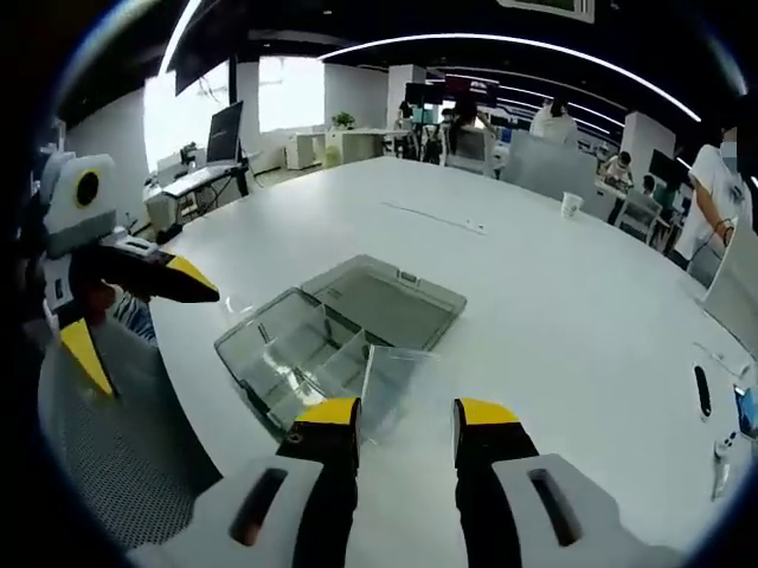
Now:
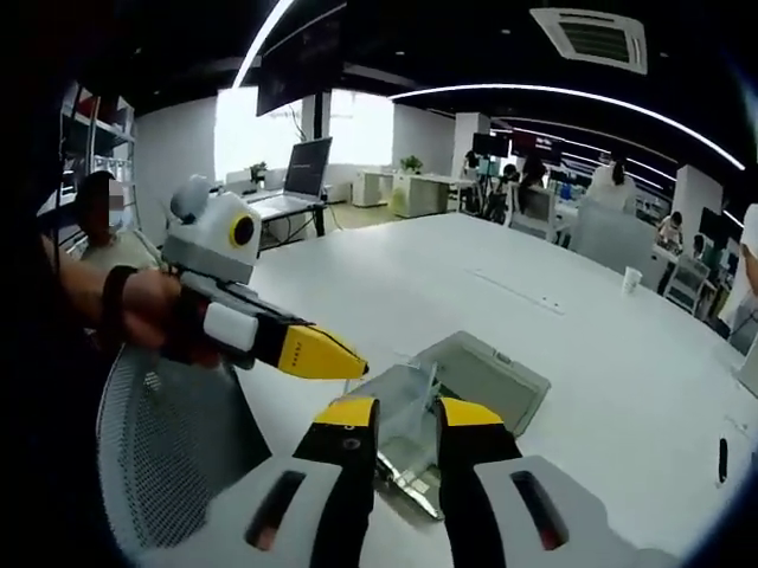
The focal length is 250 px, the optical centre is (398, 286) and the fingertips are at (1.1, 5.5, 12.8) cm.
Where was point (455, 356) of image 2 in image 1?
[355, 281]
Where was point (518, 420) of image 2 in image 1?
[427, 340]
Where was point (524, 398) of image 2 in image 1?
[435, 318]
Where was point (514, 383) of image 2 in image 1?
[424, 304]
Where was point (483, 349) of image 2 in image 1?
[386, 270]
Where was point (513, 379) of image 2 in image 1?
[422, 299]
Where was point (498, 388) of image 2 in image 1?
[406, 311]
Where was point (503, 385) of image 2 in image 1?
[413, 307]
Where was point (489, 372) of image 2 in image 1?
[396, 294]
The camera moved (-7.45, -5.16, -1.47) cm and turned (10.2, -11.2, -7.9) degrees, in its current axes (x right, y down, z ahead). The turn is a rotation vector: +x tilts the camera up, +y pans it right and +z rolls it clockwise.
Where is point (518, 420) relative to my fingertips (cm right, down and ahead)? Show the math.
In image 1: (427, 340)
Lens distortion: too large to triangulate
Estimated depth ~ 23.2 cm
Right of the camera ~ 13.6 cm
Down from the camera ~ 15.3 cm
From the fingertips = (right, down, depth) - fingertips = (13.6, 15.3, 23.2) - (1.1, 5.5, 12.8) = (12.5, 9.8, 10.4) cm
Between the fingers? no
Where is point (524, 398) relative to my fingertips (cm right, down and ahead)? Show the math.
In image 1: (435, 318)
Lens distortion: too large to triangulate
Estimated depth ~ 26.5 cm
Right of the camera ~ 15.8 cm
Down from the camera ~ 14.1 cm
From the fingertips = (right, down, depth) - fingertips = (15.8, 14.1, 26.5) - (1.1, 5.5, 12.8) = (14.7, 8.6, 13.7) cm
Between the fingers? no
